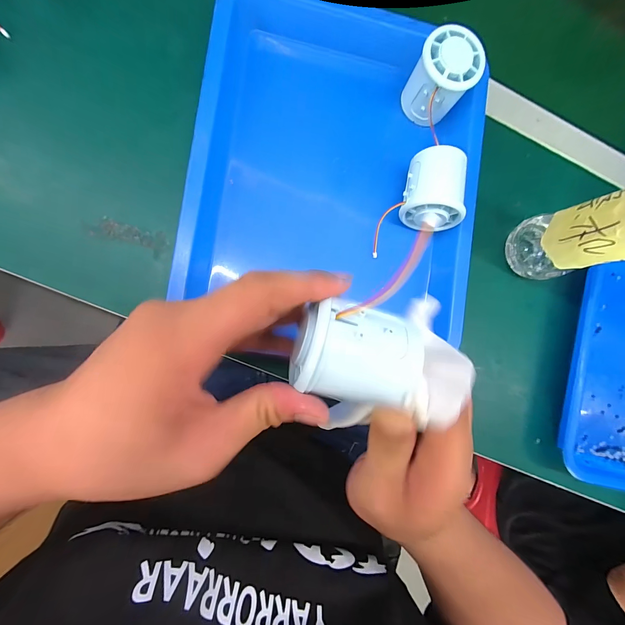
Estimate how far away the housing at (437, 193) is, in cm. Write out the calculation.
Edge pixels: (434, 145), (434, 231)
Actual size ≈ 8.4 cm
Size in pixels = 231 - 145 = 86 px
Focal length ≈ 290 px
Distance = focal length * actual size / size in pixels = 290 * 8.4 / 86 = 28.3 cm
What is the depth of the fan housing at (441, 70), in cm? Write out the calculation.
Edge pixels: (465, 27), (421, 126)
Actual size ≈ 10.5 cm
Size in pixels = sqrt((465 - 421)^2 + (126 - 27)^2) = 108 px
Distance = focal length * actual size / size in pixels = 290 * 10.5 / 108 = 28.2 cm
